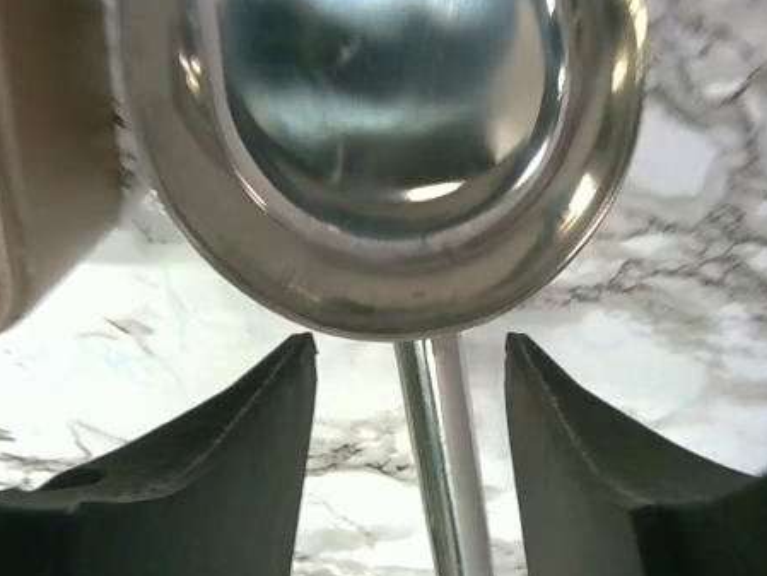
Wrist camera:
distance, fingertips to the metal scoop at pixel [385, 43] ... 8.2 centimetres
